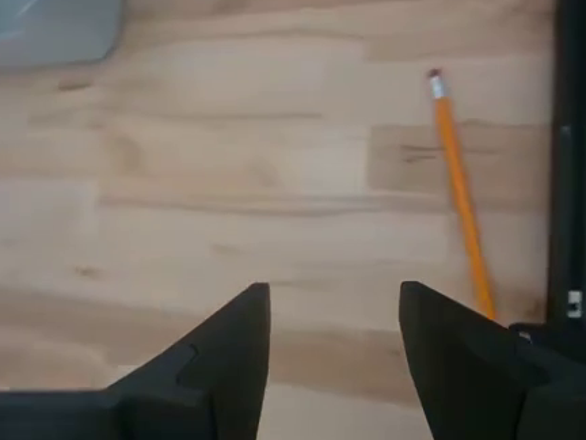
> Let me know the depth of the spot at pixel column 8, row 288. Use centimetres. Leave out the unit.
37.0
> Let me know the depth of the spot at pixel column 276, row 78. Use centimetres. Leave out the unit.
31.4
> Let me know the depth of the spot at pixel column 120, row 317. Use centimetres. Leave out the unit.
33.2
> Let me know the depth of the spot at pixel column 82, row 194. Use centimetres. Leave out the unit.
35.6
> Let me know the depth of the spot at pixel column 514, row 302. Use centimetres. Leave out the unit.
25.0
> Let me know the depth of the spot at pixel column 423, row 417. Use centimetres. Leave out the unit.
25.8
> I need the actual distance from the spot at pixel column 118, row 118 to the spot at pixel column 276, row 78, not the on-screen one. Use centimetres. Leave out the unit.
13.6
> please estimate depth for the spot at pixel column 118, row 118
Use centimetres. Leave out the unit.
35.4
